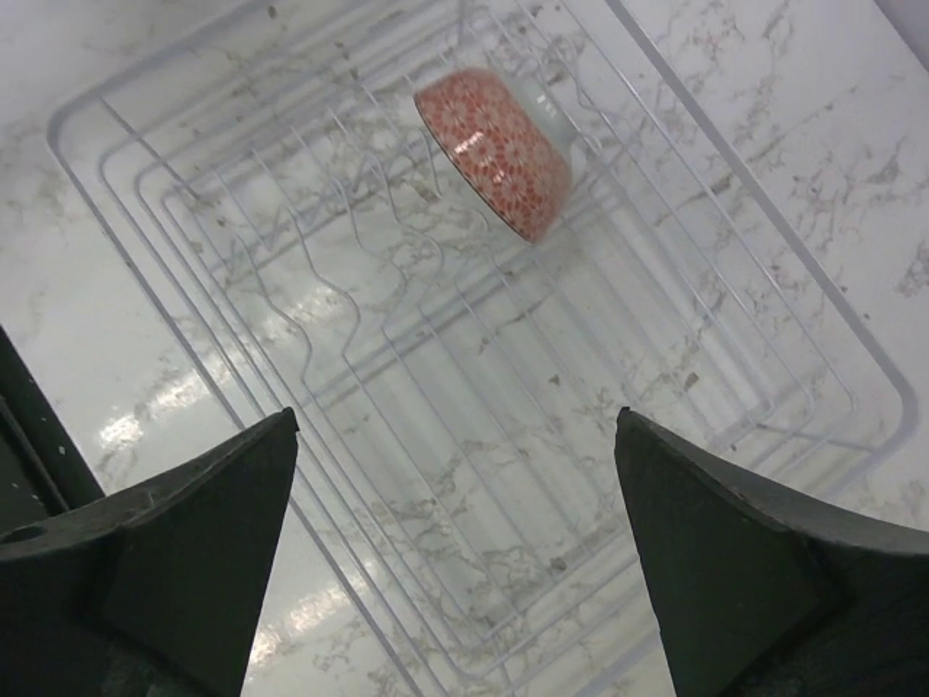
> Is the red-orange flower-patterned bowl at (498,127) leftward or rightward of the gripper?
right
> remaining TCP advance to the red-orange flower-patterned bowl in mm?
~197 mm
